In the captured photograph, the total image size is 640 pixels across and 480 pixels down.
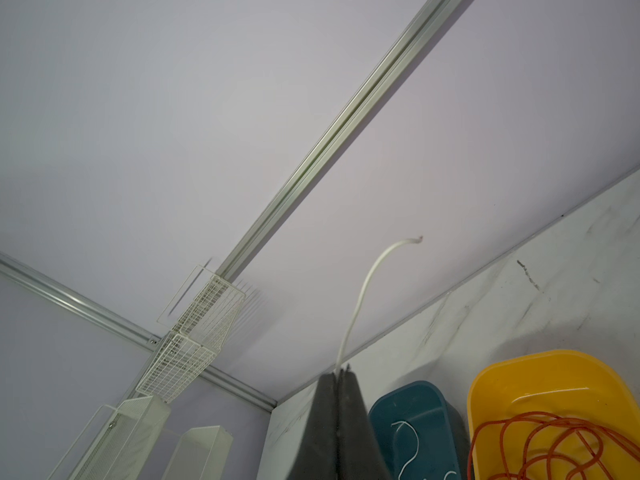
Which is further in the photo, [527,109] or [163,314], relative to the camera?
[163,314]

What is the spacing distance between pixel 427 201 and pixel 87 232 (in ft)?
2.43

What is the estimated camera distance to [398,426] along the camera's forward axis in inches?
18.79

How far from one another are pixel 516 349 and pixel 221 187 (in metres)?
0.56

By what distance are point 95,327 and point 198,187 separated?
0.54m

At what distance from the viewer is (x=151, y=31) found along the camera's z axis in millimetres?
409

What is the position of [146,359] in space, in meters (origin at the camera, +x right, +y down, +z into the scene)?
(-0.488, 0.317, 0.804)

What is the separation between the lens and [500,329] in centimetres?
43.1

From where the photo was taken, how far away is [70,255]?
0.69 meters

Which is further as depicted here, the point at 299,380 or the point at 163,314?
the point at 299,380

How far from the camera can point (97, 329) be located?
774 millimetres

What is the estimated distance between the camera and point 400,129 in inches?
16.98

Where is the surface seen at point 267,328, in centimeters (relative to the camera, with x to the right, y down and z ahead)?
(-13.9, 22.3, 75.0)

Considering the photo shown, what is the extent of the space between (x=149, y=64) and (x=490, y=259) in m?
0.70

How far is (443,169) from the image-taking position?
45.6 centimetres

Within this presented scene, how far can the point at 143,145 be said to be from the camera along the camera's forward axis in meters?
0.51

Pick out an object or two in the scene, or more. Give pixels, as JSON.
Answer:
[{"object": "white cable", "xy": [365, 286]}]

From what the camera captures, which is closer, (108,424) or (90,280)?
(108,424)
